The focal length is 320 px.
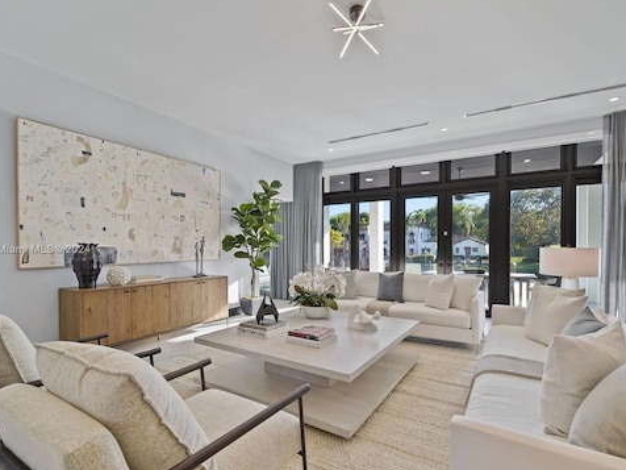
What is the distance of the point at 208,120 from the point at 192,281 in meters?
2.16

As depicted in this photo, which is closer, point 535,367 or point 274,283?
point 535,367

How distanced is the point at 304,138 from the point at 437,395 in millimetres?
4045

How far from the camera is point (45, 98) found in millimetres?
3407

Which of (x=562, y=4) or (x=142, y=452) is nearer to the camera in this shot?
(x=142, y=452)

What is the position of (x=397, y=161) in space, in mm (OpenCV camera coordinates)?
(1498, -1263, 5451)

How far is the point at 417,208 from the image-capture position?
552 cm

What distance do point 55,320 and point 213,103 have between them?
2.83 m

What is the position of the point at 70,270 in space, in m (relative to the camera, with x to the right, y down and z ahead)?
(-2.46, 0.38, 3.52)

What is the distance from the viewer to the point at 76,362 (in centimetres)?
97

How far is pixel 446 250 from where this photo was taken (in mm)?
5180

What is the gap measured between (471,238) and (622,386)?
174 inches

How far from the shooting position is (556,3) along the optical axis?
210 centimetres

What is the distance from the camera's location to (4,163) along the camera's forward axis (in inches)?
124

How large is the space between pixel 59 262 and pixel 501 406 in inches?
158

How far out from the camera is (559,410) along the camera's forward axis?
111 centimetres

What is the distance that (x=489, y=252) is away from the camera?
15.6 ft

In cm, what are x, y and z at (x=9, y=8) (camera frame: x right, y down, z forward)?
(-213, -160, 258)

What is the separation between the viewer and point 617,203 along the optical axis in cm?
356

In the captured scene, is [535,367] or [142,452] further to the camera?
[535,367]

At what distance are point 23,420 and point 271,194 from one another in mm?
4643

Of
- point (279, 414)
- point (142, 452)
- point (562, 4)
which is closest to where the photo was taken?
point (142, 452)

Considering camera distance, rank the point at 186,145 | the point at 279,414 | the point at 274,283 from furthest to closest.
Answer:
the point at 274,283
the point at 186,145
the point at 279,414
